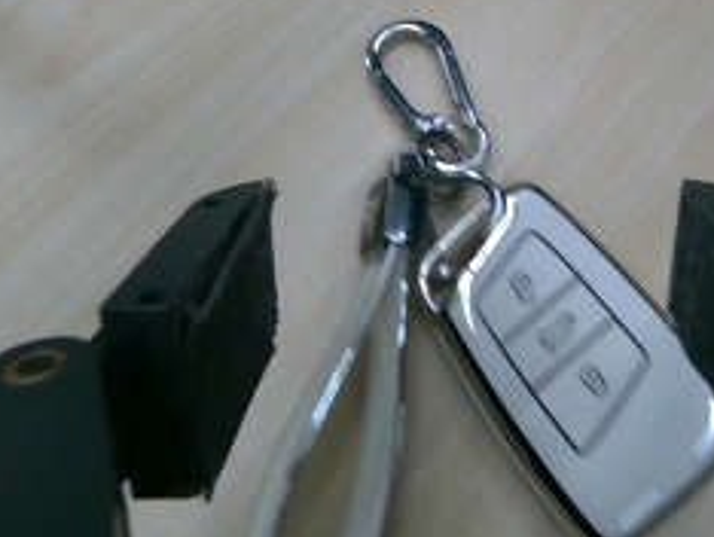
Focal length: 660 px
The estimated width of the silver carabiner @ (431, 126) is 0.019m.
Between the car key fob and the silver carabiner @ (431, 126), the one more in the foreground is the car key fob.
